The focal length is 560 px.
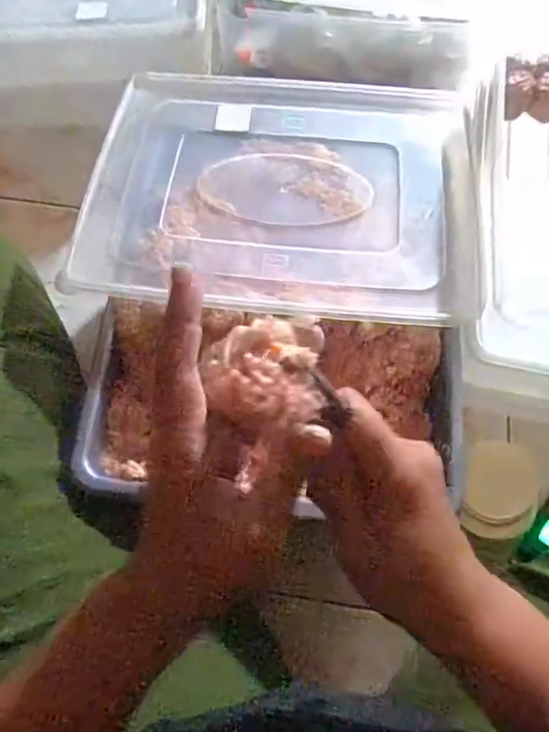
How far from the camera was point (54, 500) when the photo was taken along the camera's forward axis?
432 millimetres

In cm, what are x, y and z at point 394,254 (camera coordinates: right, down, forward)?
(10.5, -9.7, 48.7)

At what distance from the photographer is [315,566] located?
31.4cm

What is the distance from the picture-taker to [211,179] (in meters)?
0.535

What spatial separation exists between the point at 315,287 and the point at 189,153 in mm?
196

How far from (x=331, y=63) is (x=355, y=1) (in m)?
0.072

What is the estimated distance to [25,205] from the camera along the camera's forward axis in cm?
69.0

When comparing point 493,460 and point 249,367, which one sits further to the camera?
point 493,460

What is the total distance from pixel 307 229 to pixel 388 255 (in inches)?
3.03

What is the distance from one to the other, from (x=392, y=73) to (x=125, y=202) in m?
0.415

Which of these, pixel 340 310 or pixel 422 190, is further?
pixel 422 190

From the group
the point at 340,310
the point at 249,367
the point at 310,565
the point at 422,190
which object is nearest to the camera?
the point at 249,367

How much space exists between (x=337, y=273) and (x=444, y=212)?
0.400 ft

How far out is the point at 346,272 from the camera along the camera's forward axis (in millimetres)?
484

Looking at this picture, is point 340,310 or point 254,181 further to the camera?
point 254,181

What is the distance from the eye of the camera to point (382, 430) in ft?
0.824

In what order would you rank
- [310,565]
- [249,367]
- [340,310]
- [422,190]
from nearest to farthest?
1. [249,367]
2. [310,565]
3. [340,310]
4. [422,190]

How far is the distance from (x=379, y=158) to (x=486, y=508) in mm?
346

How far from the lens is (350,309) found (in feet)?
1.540

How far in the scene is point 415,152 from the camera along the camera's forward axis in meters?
0.540

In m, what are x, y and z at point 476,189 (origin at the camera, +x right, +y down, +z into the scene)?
(0.193, -0.169, 0.533)

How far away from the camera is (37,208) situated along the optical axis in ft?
2.279

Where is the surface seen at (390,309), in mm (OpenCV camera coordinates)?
(97, -47, 467)
